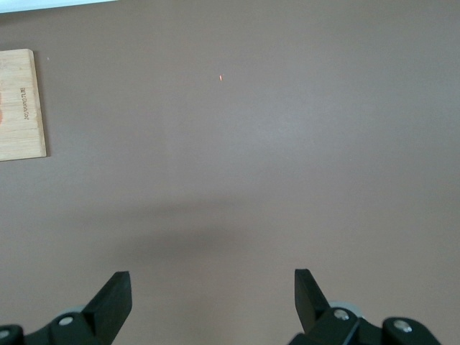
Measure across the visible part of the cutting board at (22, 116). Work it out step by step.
Physical size ~ 24.4 cm
Edge pixels: (22, 158), (23, 49)
Size in pixels = sqrt((23 - 22)**2 + (158 - 49)**2) = 109 px
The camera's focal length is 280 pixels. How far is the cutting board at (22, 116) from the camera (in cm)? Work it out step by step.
Distance = focal length * physical size / size in pixels = 280 * 24.4 / 109 = 62.7 cm
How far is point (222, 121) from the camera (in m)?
0.625
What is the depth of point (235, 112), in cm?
62.3
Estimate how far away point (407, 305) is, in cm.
63.6
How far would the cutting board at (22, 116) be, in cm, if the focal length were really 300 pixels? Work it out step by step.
Distance = focal length * physical size / size in pixels = 300 * 24.4 / 109 = 67.2 cm
